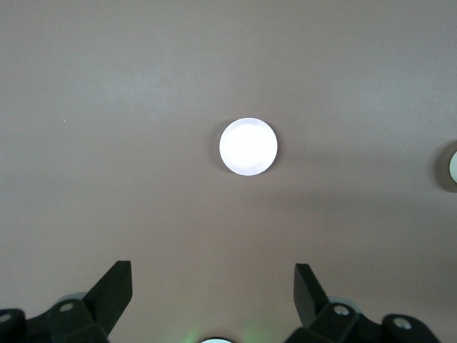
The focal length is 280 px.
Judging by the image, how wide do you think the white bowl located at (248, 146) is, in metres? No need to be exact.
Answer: 0.12 m
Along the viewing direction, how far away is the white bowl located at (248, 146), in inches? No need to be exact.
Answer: 24 in
